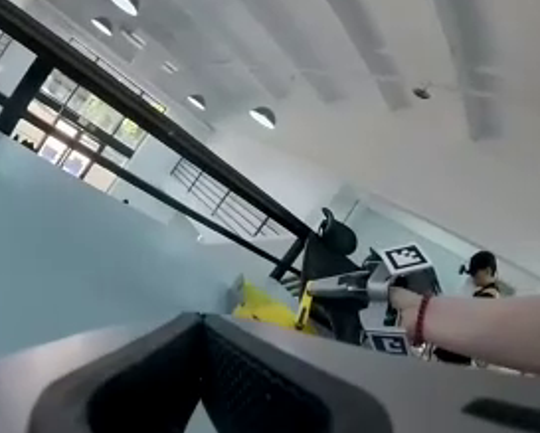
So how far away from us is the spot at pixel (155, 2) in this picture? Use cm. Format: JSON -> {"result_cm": 432.2}
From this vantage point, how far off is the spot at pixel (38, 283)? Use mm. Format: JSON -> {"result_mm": 246}
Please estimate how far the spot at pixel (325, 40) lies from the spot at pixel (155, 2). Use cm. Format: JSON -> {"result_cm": 319.2}
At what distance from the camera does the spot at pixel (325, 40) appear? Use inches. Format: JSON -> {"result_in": 157.1}
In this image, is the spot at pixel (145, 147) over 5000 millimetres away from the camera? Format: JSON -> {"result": true}
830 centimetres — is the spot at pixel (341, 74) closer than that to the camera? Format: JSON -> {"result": true}
